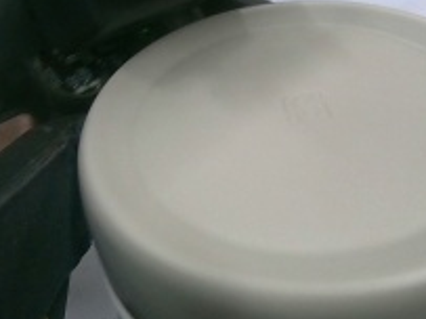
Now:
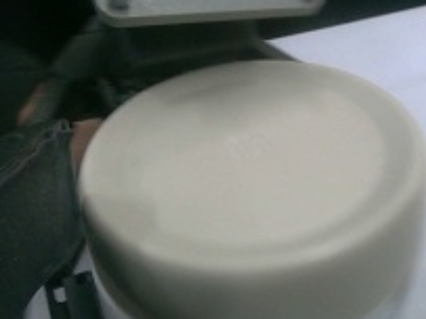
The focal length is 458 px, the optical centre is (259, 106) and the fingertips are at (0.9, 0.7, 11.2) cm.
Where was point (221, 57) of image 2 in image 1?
[190, 13]
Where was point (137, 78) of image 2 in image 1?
[82, 53]
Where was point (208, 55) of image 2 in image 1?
[181, 9]
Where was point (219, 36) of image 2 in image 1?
out of view
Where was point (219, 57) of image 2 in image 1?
[188, 13]
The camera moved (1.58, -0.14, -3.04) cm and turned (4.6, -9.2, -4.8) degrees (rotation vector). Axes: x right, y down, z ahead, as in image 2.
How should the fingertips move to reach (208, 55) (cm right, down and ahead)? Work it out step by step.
Match in image 1: (181, 9)
Lens distortion: small
Without the rotation = (181, 9) rotated by (-4.6, 9.2, 4.8) degrees = (262, 45)
Disparity in x = 262 - 208 = 54 px
Pixels from centre = 262 - 259 = 3 px
Depth = (focal length * move right - pixels from centre * move ahead) / disparity = (458 * 1.58 - 3 * (-3.04)) / 54 = (723.64 - (-9.12)) / 54 = 732.76 / 54 = 13.6 cm
Right of the camera = (x - centre x) * depth / focal length = (208 - 259) * 13.6 / 458 = -1.5 cm
Down from the camera = (y - centre y) * depth / focal length = (55 - 106) * 13.6 / 458 = -1.5 cm
Offset = (right, down, depth) - fingertips = (-1.5, -1.5, 13.6) - (0.9, 0.7, 11.2) = (-2.4, -2.2, 2.4) cm
Between the fingers? no
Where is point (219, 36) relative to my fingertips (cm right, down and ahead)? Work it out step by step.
Match in image 1: out of view, so can't triangulate
Depth: about 13.8 cm
Right of the camera = (x - centre x) * depth / focal length = (219 - 259) * 13.8 / 458 = -1.2 cm
Down from the camera = (y - centre y) * depth / focal length = (36 - 106) * 13.8 / 458 = -2.1 cm
Offset = (right, down, depth) - fingertips = (-1.2, -2.1, 13.8) - (0.9, 0.7, 11.2) = (-2.1, -2.8, 2.6) cm
Between the fingers? no
